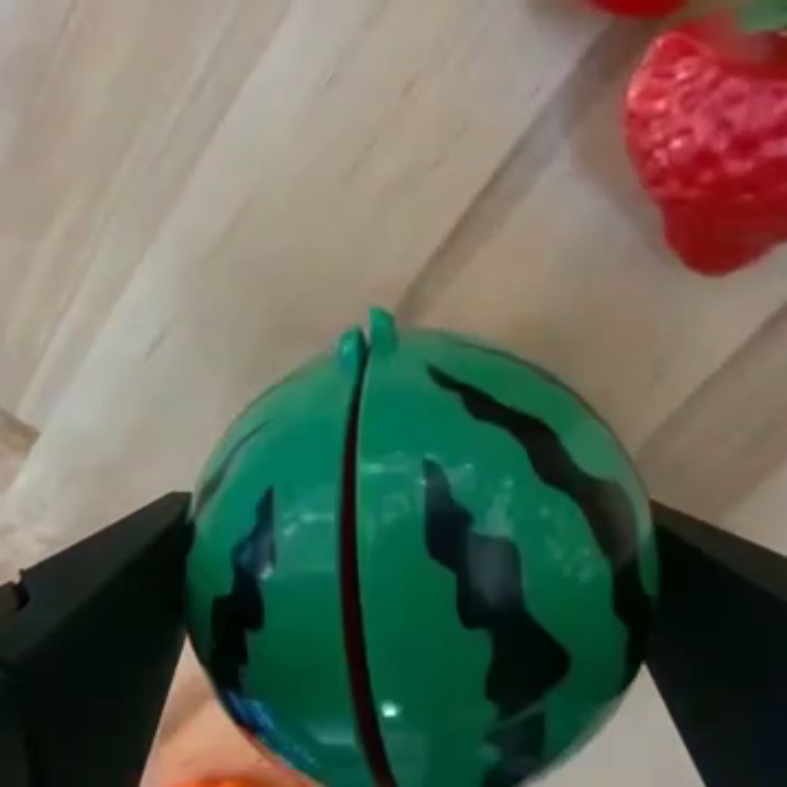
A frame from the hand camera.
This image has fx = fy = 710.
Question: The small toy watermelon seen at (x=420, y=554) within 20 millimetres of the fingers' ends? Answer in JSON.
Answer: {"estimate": false}

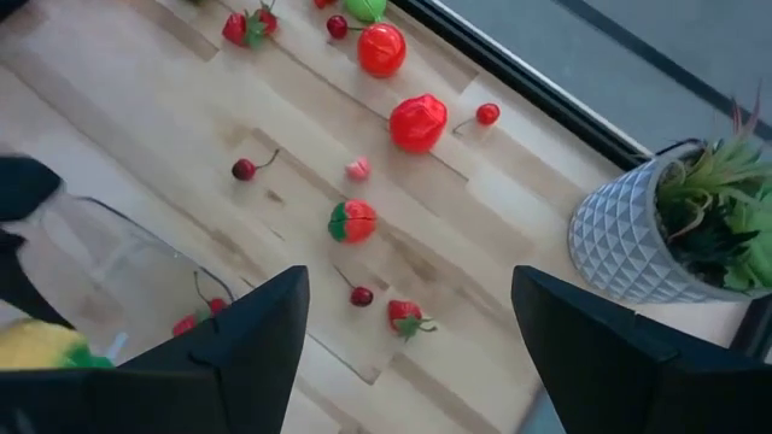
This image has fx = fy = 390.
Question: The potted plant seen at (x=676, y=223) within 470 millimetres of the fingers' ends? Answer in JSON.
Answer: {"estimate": true}

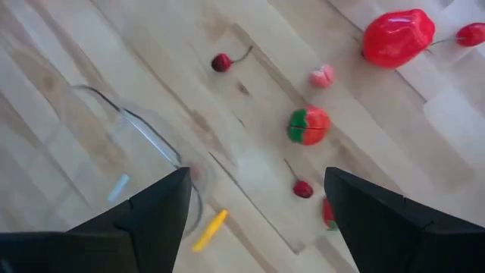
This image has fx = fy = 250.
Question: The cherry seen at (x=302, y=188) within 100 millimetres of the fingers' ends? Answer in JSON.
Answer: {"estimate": false}

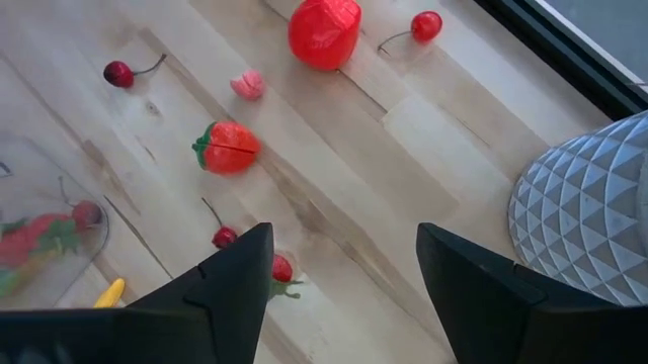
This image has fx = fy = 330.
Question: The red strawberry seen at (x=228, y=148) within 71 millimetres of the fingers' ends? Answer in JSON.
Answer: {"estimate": false}

